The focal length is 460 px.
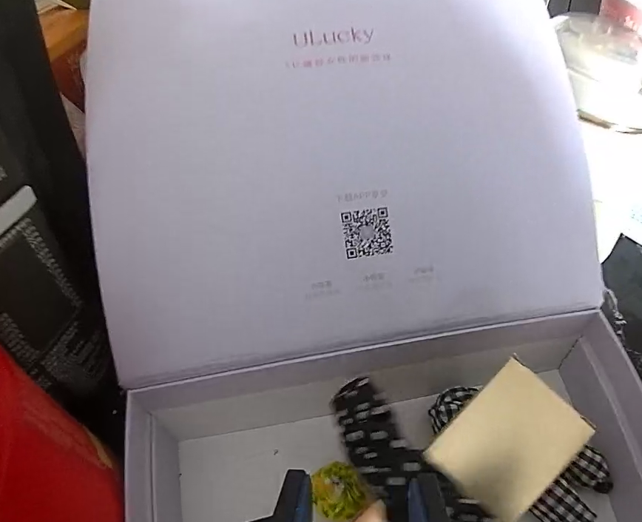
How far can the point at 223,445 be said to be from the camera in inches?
8.21

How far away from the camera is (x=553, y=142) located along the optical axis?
18.6cm

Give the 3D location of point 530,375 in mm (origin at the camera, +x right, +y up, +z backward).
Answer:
(78, -40, -152)

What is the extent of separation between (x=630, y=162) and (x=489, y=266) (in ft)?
0.389

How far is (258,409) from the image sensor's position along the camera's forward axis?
7.85 inches

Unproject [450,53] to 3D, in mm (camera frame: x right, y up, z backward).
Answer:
(55, 97, -185)

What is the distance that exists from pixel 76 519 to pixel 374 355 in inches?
5.15

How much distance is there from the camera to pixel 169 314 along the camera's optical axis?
0.573 feet

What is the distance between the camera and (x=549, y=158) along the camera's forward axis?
0.186 m

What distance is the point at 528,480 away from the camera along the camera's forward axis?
5.28 inches

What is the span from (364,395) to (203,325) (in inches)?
2.71

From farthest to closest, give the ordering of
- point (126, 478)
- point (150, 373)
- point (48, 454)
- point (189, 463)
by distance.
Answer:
point (189, 463)
point (150, 373)
point (126, 478)
point (48, 454)

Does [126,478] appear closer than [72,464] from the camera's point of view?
No

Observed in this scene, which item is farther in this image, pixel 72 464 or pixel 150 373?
pixel 150 373

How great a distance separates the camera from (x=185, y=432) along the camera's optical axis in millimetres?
204

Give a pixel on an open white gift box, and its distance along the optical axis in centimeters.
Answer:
(640, 415), 15.7 centimeters

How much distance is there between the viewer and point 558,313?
0.186m

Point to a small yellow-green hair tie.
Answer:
(338,493)

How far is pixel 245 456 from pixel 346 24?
0.679ft
